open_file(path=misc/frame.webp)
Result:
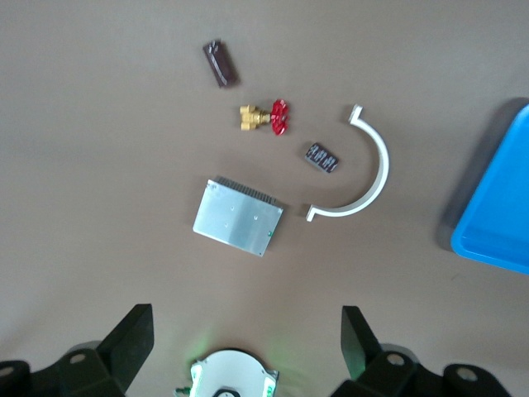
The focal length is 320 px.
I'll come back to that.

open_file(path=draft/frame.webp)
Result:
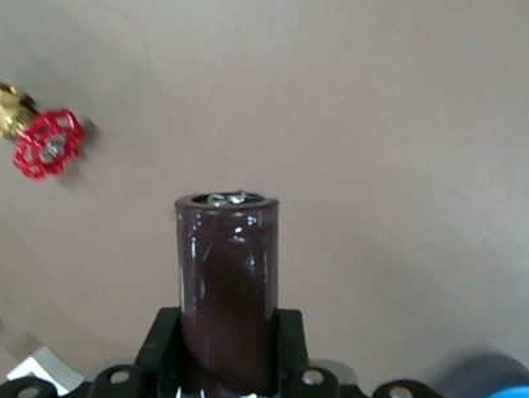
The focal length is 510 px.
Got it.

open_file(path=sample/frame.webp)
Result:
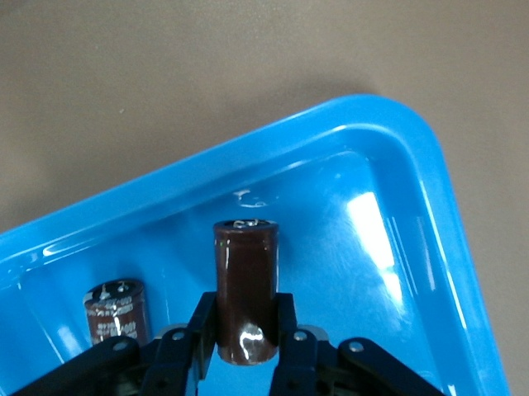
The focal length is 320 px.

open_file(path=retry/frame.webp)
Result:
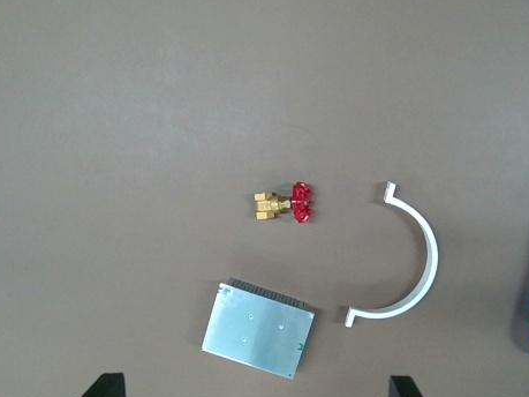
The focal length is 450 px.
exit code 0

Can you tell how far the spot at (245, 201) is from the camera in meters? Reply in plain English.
Somewhere near 0.608m.
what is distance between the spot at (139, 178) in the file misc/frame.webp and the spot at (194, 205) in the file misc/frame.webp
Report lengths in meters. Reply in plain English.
Somewhere around 0.106m.
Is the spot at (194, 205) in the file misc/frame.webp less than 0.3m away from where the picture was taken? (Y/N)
N
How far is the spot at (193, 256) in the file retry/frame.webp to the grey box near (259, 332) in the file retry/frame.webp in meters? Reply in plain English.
It comes to 0.138m.
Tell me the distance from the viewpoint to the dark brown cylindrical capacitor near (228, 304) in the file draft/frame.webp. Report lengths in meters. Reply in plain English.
Maybe 0.143m.
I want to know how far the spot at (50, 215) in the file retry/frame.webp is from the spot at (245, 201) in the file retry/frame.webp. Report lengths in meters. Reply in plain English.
0.279m or so.
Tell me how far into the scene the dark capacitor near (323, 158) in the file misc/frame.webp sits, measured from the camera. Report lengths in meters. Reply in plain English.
Close to 0.498m.
